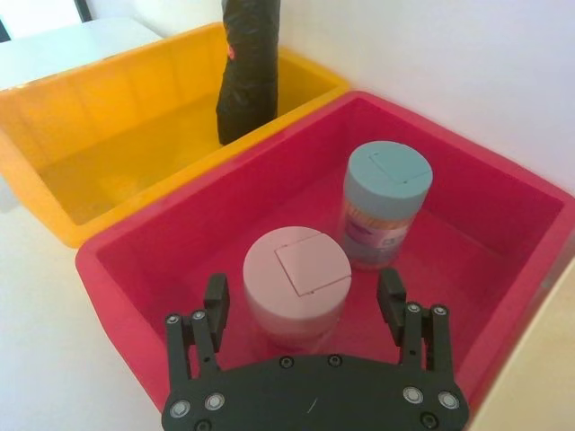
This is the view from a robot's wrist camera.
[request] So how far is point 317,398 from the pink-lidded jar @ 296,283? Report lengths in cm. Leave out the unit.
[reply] 6
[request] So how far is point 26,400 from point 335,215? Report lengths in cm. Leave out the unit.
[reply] 23
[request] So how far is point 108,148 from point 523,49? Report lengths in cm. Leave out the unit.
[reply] 33
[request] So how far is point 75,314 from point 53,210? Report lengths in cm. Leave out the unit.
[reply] 7
